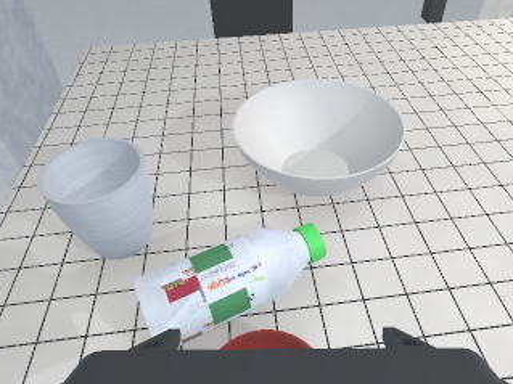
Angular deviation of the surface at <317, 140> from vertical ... 48 degrees
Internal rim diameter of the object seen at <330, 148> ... 0.15 m
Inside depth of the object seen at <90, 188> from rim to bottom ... 0.07 m
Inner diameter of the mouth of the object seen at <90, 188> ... 0.07 m
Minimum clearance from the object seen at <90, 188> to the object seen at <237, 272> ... 0.04 m
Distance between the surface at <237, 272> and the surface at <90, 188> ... 0.16 m
